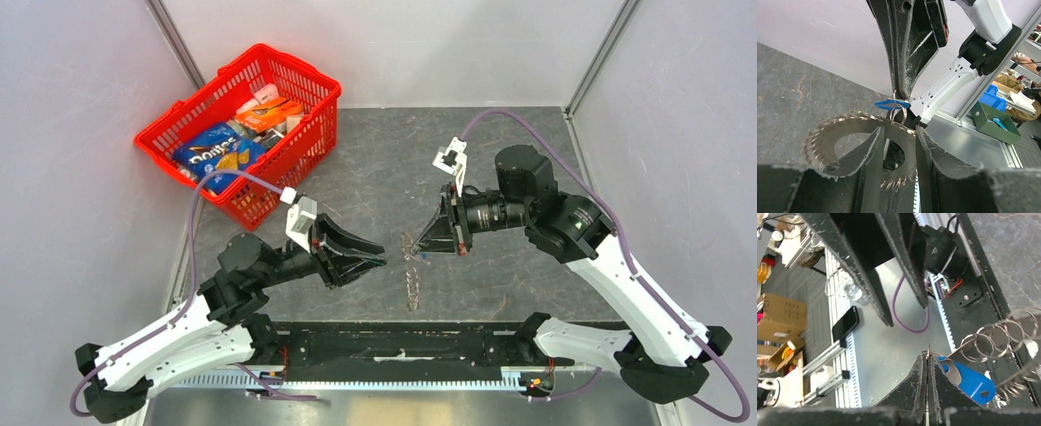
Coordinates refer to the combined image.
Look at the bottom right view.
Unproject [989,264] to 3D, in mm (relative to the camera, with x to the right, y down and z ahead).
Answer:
(201, -122, 545)

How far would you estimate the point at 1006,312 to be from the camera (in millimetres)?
491

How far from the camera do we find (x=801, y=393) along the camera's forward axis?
951mm

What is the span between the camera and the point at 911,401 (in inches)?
3.17

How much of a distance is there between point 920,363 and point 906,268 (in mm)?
72

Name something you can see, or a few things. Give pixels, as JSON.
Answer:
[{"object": "tiny blue-headed key", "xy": [968, 381]}]

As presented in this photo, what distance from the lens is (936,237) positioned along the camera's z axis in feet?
1.59

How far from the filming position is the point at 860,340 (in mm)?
819

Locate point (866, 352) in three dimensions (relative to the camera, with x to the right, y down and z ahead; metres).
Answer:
(-0.097, 0.101, 0.782)

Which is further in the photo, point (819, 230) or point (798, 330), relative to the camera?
point (798, 330)

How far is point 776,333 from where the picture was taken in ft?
9.82

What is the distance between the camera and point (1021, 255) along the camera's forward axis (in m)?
0.49

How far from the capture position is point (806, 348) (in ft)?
9.56

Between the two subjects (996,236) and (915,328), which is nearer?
(996,236)

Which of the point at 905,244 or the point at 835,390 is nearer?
the point at 905,244

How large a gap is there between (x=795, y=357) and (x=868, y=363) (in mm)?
2364

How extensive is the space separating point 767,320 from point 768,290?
1788mm

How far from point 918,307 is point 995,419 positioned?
641mm
